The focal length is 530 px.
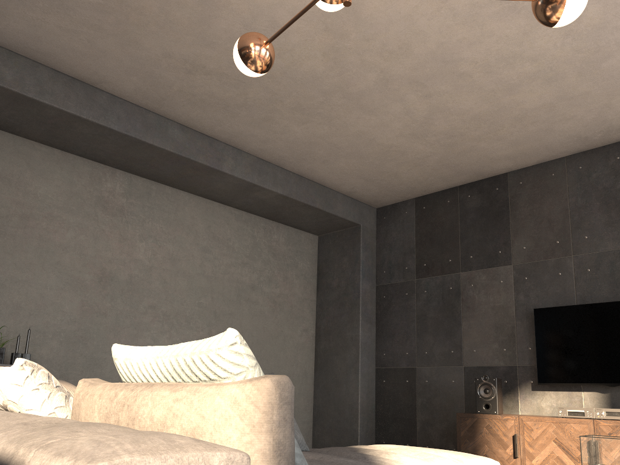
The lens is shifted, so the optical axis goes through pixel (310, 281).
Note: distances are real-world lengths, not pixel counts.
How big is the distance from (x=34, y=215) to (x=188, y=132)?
1.52 metres

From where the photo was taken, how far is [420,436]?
231 inches

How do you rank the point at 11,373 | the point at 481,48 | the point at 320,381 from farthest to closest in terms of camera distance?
the point at 320,381 > the point at 481,48 > the point at 11,373

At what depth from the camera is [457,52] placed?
3.76m

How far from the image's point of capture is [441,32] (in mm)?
3568

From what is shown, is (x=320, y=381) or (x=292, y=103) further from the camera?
(x=320, y=381)

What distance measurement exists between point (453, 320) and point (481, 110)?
7.53ft

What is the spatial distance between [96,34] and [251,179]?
2053 mm

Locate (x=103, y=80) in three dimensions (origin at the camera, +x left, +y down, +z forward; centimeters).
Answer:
(163, -159, 424)

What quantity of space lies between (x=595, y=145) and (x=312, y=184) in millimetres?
2863

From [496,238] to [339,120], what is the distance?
84.9 inches

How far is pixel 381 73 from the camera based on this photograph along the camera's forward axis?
4031 millimetres

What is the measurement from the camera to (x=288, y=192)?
577 centimetres

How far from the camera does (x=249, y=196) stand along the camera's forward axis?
5.79 m

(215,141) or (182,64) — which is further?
(215,141)

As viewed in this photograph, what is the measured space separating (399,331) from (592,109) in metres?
3.04

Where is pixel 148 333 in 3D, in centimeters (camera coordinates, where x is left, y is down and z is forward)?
(158, 51, 520)

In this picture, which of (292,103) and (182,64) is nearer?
(182,64)

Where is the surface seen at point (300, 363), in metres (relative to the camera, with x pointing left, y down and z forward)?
(0.12, 1.01, 6.60)

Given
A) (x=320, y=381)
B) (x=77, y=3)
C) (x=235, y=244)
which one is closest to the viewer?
(x=77, y=3)

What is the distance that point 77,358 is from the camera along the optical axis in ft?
15.4

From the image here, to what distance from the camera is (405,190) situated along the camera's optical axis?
6272mm

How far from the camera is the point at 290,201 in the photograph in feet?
19.4
